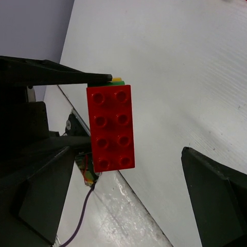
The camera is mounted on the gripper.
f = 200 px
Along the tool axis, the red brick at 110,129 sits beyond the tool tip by 1.1 centimeters.
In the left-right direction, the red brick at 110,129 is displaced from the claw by 1.2 centimeters to the left.
